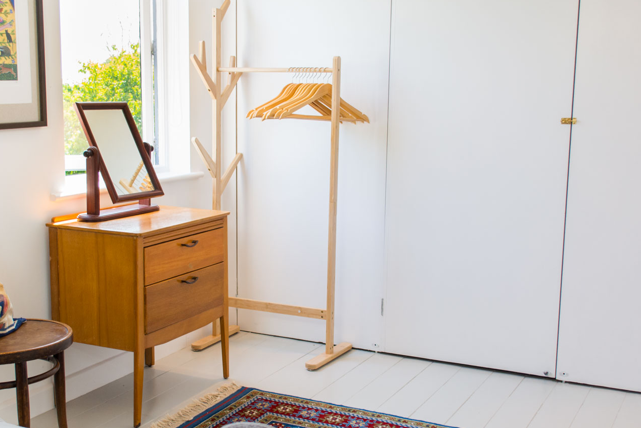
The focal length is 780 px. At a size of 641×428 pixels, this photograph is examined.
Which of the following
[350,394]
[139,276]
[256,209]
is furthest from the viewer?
[256,209]

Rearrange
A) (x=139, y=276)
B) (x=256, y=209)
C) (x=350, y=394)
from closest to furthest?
(x=139, y=276)
(x=350, y=394)
(x=256, y=209)

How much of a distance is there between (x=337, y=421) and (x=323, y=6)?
191 centimetres

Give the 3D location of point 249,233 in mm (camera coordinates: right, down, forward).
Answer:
(-361, 102, 3956)

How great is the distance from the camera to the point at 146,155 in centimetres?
315

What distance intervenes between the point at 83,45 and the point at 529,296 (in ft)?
7.15

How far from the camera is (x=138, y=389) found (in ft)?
9.08

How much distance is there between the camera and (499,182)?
345cm

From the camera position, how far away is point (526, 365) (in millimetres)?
3487

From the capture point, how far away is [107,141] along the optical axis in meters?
3.01

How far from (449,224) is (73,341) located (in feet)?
5.69

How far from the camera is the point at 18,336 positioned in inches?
91.7

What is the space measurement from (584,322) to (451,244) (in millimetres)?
643

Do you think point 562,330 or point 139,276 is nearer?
point 139,276

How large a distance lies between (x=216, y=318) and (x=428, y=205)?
42.8 inches

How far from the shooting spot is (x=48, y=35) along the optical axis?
280cm

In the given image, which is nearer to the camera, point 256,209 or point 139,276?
point 139,276

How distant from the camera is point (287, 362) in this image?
3.57 metres

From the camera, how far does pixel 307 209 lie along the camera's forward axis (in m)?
3.80

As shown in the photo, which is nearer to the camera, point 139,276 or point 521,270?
point 139,276

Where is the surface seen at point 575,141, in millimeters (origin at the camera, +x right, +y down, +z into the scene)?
(1052, -298, 3317)

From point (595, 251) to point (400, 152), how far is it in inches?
36.8

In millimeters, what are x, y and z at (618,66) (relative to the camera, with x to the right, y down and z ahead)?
(1192, -591, 3232)
